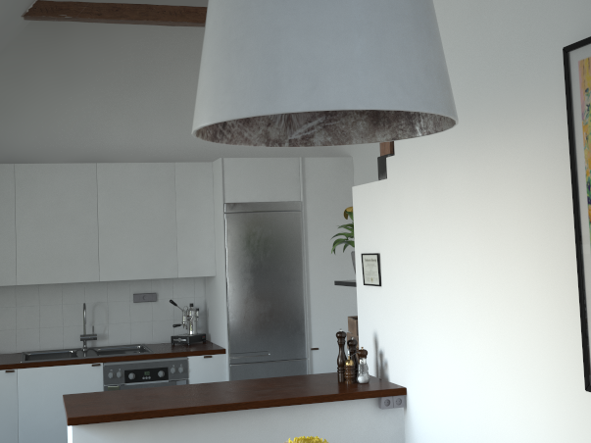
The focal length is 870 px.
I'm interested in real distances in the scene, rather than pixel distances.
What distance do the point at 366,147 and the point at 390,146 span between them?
199 centimetres

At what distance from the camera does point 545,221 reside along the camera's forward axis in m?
3.21

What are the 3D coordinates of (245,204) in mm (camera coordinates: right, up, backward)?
(-382, 132, -6636)

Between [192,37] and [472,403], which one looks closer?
[472,403]

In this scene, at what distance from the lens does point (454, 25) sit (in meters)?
3.84

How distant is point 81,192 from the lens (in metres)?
6.60

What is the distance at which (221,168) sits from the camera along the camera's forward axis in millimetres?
6608

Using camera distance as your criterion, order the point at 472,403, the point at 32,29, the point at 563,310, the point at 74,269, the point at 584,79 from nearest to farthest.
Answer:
the point at 584,79 → the point at 563,310 → the point at 472,403 → the point at 74,269 → the point at 32,29

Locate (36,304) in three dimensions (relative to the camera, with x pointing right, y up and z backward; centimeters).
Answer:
(-205, -66, -691)

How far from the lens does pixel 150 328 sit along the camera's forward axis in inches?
282

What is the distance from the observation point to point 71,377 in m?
6.25

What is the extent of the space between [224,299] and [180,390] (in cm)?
194

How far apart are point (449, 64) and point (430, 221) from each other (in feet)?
2.47

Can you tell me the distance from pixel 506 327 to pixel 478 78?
1.04 m

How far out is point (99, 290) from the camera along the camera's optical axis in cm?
706

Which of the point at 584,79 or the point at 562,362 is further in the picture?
the point at 562,362

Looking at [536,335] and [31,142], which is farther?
[31,142]

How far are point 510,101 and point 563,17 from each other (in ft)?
1.48

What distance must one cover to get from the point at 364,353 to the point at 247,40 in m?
2.96

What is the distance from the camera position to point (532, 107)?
3265mm

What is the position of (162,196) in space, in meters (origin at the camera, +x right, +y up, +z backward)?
(-1.04, 0.20, -6.77)

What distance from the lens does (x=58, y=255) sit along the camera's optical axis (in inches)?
257

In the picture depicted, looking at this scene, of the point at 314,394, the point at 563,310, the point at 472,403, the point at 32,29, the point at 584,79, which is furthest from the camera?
the point at 32,29
